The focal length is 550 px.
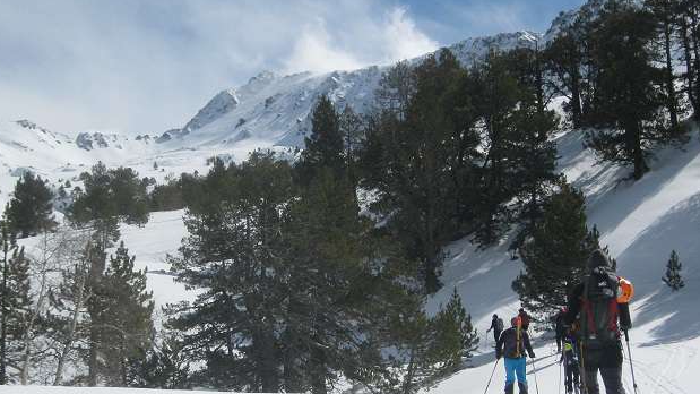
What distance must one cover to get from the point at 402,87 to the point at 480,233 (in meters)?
12.5

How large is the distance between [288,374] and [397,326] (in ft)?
14.1

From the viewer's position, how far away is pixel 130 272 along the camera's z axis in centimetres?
2390

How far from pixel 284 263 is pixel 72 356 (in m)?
11.5

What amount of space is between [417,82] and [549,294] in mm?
20427

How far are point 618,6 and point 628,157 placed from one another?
15160 mm

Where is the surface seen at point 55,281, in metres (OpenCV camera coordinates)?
(-15.40, 4.40, 28.03)

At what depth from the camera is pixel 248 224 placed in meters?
21.2

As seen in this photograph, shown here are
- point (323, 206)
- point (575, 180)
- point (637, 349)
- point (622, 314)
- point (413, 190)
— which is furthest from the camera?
point (575, 180)

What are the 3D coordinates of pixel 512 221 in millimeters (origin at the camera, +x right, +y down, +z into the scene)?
(9593, 1467, 33468)

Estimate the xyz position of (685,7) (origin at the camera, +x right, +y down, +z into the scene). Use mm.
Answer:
(20016, -11285, 35009)

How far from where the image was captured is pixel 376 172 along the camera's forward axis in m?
34.3

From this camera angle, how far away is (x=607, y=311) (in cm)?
602

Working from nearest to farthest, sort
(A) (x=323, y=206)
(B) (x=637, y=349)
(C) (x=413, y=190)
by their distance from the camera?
(B) (x=637, y=349), (A) (x=323, y=206), (C) (x=413, y=190)

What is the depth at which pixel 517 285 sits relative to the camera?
77.3 feet

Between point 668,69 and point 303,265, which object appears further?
point 668,69

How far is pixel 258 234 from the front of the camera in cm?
2097

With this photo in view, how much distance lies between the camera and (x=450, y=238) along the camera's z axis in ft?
122

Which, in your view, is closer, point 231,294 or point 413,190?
point 231,294

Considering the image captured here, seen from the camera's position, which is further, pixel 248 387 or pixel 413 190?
pixel 413 190

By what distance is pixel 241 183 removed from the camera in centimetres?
2150

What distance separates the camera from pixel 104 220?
28905mm

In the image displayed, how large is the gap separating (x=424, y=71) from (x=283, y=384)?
26.0 metres
